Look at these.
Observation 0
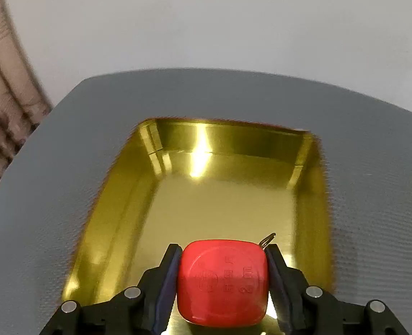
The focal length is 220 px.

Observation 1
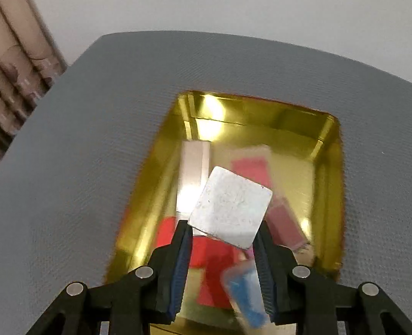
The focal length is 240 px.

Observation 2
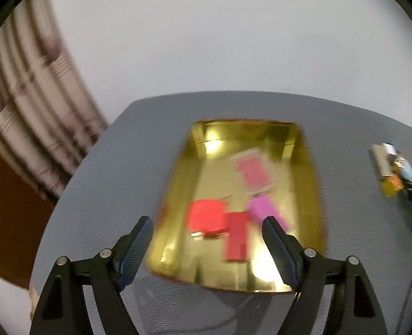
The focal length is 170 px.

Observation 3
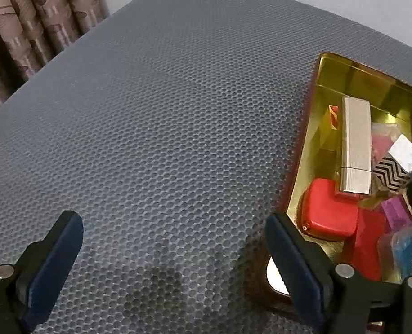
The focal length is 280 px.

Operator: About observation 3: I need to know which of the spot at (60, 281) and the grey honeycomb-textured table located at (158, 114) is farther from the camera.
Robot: grey honeycomb-textured table located at (158, 114)
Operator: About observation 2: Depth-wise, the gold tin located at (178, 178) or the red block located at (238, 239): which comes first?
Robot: red block
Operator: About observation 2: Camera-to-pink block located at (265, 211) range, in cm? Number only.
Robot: 18.7
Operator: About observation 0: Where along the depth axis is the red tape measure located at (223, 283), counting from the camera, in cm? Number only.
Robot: 9.0
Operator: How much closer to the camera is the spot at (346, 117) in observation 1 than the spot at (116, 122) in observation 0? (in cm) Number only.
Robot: 7.9
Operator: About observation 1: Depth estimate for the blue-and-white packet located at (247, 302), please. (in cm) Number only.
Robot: 14.9
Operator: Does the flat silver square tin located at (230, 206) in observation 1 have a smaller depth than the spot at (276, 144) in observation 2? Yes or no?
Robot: Yes
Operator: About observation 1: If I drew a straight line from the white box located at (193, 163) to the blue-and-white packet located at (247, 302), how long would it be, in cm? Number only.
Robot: 11.8
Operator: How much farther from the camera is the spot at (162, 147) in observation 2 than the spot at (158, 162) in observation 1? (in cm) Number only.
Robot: 7.8
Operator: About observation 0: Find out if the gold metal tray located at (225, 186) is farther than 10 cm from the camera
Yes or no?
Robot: Yes
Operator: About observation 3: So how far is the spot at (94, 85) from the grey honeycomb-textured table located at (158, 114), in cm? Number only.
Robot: 9.1
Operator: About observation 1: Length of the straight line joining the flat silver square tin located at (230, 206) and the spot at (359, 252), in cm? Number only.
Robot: 16.6
